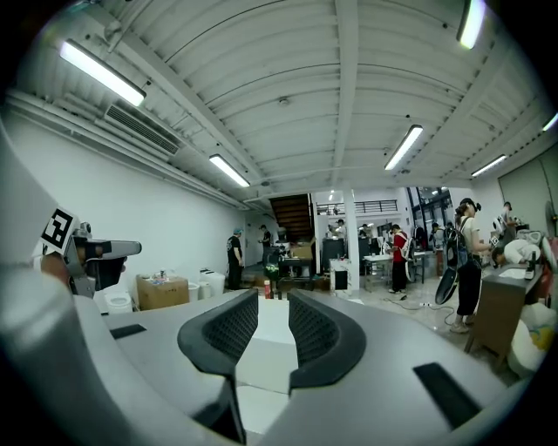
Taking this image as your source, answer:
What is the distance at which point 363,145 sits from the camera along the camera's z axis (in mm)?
1937

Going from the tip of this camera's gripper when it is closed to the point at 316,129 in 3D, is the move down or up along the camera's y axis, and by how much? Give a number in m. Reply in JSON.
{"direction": "up", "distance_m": 1.515}

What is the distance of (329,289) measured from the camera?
299.0cm

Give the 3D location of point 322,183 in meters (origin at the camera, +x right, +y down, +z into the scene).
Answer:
(1.250, -1.151, 3.452)

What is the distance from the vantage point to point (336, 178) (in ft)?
9.57

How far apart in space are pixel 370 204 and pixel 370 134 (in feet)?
10.48

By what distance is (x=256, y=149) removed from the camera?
2.18 meters

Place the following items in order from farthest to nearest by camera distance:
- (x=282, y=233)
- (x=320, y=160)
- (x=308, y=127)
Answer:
(x=282, y=233)
(x=320, y=160)
(x=308, y=127)

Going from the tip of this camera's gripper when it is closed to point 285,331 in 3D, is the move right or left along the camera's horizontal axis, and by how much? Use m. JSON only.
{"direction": "right", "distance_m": 0.072}

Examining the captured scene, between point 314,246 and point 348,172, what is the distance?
82.60 inches

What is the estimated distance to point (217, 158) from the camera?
72.37 inches

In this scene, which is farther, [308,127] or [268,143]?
[268,143]

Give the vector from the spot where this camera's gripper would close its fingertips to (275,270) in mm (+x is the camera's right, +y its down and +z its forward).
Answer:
(-13, 958, 2740)

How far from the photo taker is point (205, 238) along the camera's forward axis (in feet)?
10.55

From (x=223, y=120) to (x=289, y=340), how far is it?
2.49 m

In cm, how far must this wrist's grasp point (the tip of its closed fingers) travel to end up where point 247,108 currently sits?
201.6

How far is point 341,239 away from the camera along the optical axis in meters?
3.27

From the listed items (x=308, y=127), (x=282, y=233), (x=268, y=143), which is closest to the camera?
(x=308, y=127)

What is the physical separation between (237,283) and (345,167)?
3478 mm

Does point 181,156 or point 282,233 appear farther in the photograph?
point 282,233

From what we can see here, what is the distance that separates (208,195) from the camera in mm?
3175

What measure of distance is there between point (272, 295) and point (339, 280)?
1.80 meters

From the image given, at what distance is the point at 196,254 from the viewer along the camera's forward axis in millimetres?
2884

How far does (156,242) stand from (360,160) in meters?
4.46

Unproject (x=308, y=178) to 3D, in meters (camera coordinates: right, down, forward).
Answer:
(0.817, -1.224, 3.289)

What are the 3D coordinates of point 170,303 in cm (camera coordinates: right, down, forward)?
(-151.4, 112.1, 141.3)

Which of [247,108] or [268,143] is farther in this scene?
[268,143]
